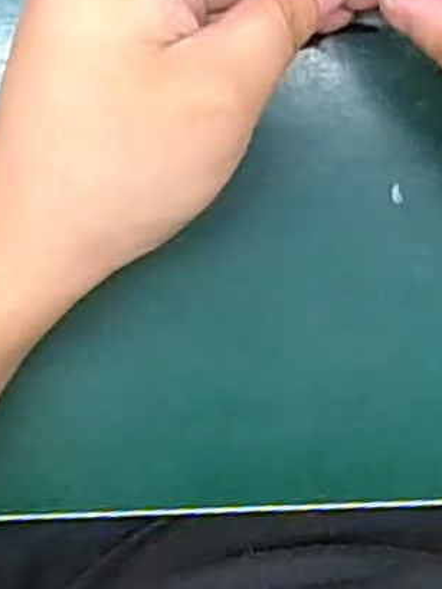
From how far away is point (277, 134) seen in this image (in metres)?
0.32

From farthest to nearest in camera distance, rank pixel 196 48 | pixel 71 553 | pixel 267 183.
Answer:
pixel 71 553
pixel 267 183
pixel 196 48

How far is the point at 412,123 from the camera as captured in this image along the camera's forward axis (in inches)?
12.40

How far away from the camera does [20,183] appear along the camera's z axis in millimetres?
237

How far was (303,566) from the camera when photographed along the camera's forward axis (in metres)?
0.40

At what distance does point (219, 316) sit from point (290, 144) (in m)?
0.06

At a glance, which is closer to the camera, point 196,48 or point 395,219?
point 196,48

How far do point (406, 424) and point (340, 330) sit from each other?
3.9cm

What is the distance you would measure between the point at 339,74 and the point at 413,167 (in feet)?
0.13

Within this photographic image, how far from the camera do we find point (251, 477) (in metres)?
0.34

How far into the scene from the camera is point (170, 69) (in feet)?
0.74

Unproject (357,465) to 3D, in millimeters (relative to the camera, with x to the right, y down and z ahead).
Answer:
(46, 57, 337)

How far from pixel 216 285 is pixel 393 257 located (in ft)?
0.20

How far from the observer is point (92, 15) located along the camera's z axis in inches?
8.77

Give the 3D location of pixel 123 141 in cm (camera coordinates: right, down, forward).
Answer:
(-2.3, -3.6, 22.8)

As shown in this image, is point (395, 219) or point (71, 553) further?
point (71, 553)

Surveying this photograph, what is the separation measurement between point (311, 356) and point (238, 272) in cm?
3.8

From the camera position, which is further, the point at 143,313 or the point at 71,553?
the point at 71,553

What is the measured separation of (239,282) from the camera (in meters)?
0.33

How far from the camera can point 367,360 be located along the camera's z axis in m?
0.33

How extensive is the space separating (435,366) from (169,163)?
0.459 feet

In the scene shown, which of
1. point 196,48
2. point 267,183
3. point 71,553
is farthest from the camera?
point 71,553

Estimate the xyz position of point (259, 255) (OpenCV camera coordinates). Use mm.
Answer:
(13, -13, 325)
